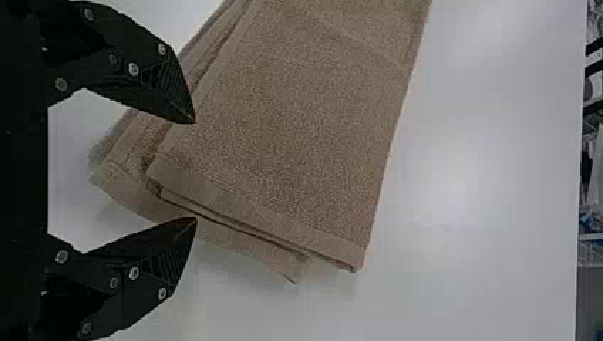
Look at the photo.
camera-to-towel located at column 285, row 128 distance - 23.7 cm
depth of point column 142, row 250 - 13.9 cm
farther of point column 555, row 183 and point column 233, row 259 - point column 555, row 183
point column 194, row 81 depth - 23.3 cm
